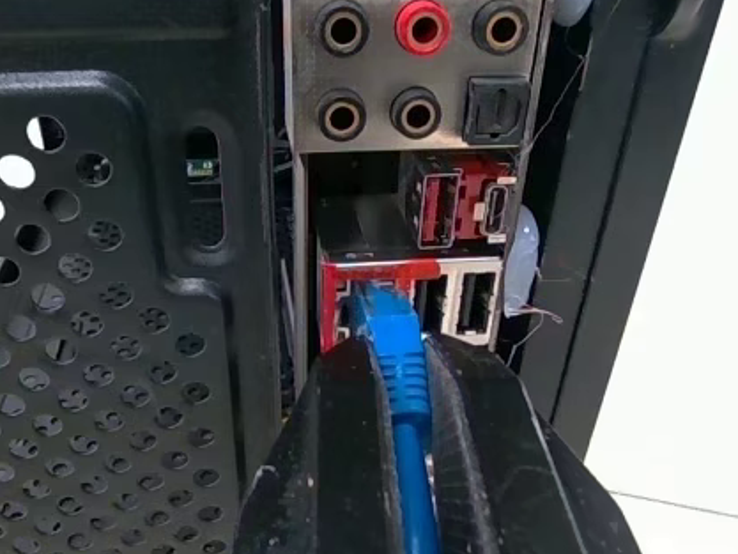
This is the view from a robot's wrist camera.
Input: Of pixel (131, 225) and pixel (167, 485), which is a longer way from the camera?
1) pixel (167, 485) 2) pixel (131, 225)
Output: 1
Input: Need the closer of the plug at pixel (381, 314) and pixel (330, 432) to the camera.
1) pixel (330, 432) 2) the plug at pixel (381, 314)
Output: 1
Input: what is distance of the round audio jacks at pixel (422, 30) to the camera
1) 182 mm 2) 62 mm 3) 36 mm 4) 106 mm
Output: 4
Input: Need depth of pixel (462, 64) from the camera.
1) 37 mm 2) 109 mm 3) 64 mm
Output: 2
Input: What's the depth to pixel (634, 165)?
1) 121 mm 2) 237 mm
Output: 1
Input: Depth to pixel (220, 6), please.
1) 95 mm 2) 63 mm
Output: 1
